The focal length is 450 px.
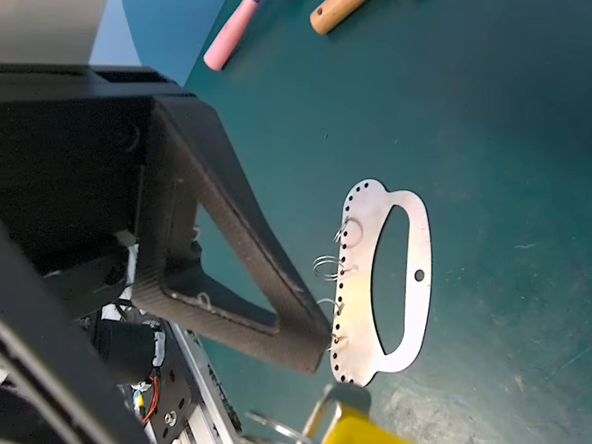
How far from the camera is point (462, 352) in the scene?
268 mm

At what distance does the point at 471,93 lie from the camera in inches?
12.27

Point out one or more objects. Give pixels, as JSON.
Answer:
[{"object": "keyring", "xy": [357, 304]}]

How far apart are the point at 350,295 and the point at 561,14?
230 millimetres

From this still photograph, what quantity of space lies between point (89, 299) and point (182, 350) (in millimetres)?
366

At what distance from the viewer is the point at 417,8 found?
0.372m

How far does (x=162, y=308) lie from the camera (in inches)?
6.12

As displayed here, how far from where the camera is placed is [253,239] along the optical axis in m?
0.125

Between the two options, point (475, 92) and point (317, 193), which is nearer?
point (475, 92)

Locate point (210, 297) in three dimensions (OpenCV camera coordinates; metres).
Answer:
(-0.027, 0.023, 0.149)

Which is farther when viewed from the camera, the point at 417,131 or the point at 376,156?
the point at 376,156

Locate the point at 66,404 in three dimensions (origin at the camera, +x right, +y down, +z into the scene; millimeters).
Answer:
(-41, 31, 85)

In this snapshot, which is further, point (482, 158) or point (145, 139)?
point (482, 158)

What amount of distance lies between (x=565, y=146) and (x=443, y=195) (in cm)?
8.2

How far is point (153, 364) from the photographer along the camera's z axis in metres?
0.500

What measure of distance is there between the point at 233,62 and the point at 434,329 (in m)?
0.428

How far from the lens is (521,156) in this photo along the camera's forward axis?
0.891ft

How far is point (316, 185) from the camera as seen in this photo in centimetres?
40.8
